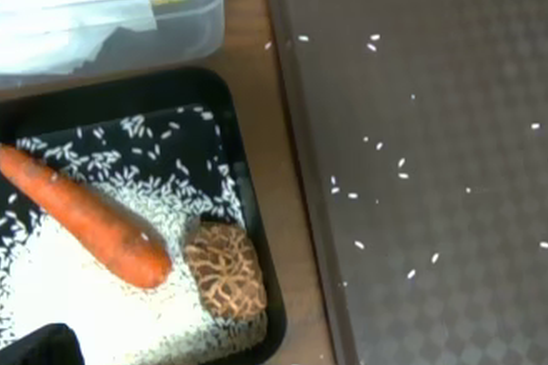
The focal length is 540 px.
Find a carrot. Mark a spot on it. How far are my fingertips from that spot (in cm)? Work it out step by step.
Where the fingertips would meet: at (333, 349), depth ≈ 9.5 cm
Carrot: at (132, 255), depth ≈ 30.6 cm
Forward = object depth − fingertip depth = 30.6 − 9.5 = 21.1 cm
Right of the fingertips ≈ -11.6 cm
Down from the fingertips ≈ 2.2 cm
Distance = √(forward² + right² + down²) = √(21.1² + (-11.6)² + 2.2²) = 24.2 cm
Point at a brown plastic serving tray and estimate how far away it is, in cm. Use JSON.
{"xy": [518, 222], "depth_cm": 38.0}
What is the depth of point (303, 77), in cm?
39.0
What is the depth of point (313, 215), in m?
0.358
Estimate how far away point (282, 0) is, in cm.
40.6
